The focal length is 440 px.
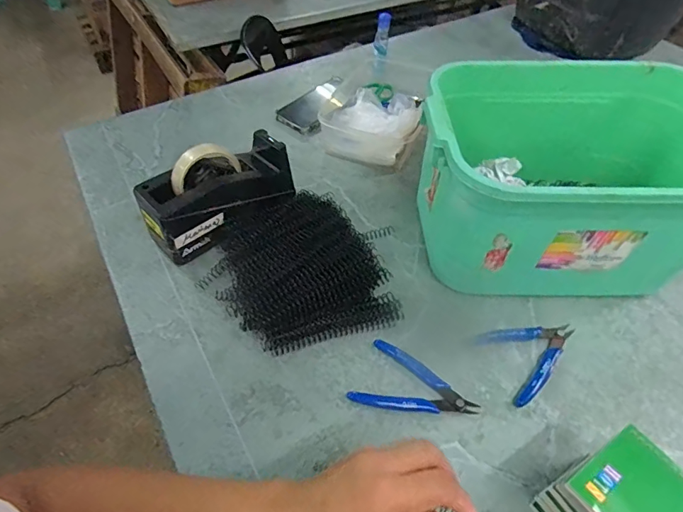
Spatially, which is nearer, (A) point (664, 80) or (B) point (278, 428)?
(B) point (278, 428)

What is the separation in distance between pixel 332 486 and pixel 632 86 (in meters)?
0.61

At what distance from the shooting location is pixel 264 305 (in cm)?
50.3

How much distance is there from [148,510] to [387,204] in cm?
50.7

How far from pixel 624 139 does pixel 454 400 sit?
446 mm

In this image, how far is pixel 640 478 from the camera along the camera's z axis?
0.35 meters

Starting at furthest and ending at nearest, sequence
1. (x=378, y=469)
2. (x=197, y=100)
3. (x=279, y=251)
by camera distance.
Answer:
(x=197, y=100) > (x=279, y=251) > (x=378, y=469)

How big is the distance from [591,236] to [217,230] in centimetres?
43.7

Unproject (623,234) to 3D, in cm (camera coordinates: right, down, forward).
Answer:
(28.9, -2.3, 47.9)

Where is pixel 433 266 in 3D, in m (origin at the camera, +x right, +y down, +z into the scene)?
(0.118, 0.014, 0.586)

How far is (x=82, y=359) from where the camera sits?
1.51m

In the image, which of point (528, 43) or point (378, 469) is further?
point (528, 43)

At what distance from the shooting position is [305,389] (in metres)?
0.48

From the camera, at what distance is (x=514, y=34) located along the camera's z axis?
116.7 cm

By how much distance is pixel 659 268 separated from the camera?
0.54 metres

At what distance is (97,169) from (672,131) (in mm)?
857

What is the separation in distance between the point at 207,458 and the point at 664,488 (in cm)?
37.9

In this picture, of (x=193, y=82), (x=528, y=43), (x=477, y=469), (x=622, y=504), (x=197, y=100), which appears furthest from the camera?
(x=193, y=82)

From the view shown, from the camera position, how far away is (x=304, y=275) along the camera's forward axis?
516mm

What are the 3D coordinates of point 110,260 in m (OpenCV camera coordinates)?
(-0.321, 0.007, 0.593)

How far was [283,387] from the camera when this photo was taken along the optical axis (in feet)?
1.58

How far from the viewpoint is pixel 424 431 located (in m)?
0.45
